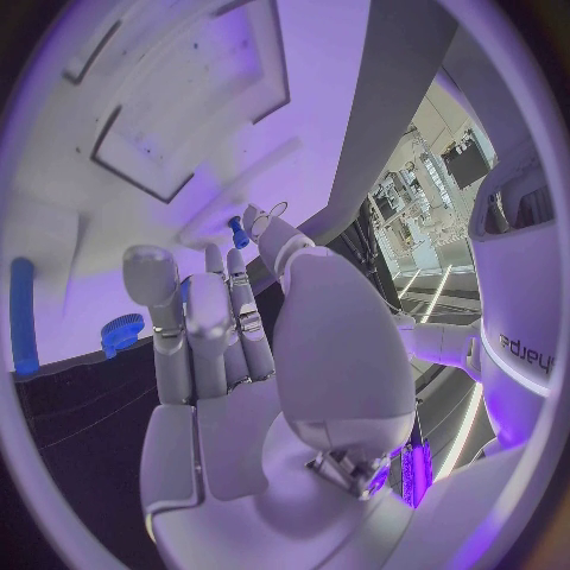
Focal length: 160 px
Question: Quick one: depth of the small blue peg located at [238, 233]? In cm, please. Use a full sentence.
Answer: In this image, the depth of the small blue peg located at [238, 233] is roughly 12.5 centimeters.

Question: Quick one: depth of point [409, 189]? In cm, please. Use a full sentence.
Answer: In this image, the depth of point [409, 189] is roughly 233.3 centimeters.

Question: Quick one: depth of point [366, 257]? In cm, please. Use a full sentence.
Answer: In this image, the depth of point [366, 257] is roughly 64.6 centimeters.

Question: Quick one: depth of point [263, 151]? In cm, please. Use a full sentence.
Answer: In this image, the depth of point [263, 151] is roughly 9.0 centimeters.

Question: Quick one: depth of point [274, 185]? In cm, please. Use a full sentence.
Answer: In this image, the depth of point [274, 185] is roughly 13.0 centimeters.

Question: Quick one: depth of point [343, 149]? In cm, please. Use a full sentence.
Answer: In this image, the depth of point [343, 149] is roughly 13.6 centimeters.

